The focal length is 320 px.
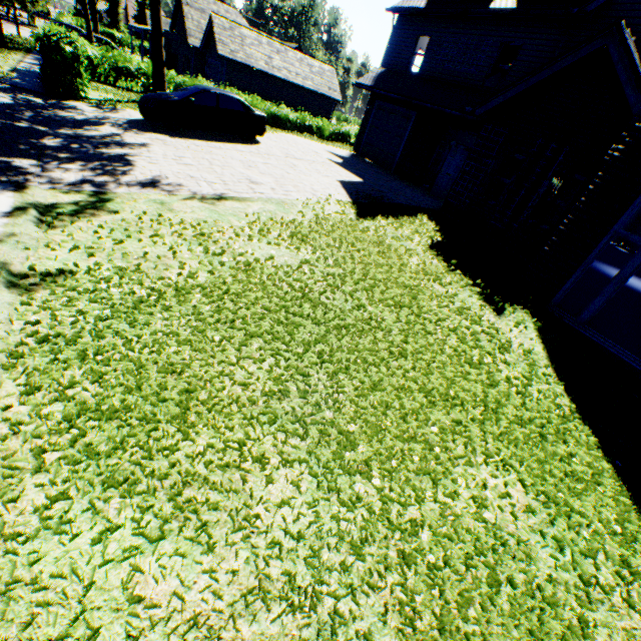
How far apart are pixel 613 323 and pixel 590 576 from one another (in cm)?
665

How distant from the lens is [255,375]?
4.11 metres

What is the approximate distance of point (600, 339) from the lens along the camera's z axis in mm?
6199

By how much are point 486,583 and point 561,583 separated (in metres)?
0.74

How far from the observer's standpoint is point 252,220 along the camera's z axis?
7578 millimetres

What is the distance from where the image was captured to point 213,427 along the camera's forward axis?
341cm

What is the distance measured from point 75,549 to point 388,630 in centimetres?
240

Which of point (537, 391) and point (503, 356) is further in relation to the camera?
point (503, 356)

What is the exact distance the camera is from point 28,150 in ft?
25.6

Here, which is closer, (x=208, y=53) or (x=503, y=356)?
(x=503, y=356)

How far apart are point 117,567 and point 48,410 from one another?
164 cm

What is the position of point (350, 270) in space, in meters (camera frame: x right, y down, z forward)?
(0.62, -1.03, 6.67)

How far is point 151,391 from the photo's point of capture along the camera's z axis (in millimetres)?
3473

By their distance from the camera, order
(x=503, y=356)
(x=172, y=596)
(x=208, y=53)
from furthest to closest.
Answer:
(x=208, y=53) → (x=503, y=356) → (x=172, y=596)

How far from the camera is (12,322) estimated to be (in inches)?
146

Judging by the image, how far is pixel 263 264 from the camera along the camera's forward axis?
19.4 feet

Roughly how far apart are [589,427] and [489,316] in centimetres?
250

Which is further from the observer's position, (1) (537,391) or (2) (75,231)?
(2) (75,231)

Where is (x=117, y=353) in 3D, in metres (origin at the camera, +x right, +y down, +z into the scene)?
(-2.42, 0.39, 3.82)

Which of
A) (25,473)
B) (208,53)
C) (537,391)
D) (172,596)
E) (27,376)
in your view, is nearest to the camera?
(172,596)

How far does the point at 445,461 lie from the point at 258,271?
407cm

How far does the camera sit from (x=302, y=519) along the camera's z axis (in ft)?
9.66

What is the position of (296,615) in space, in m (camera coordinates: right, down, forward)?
(-0.17, 2.15, 2.33)
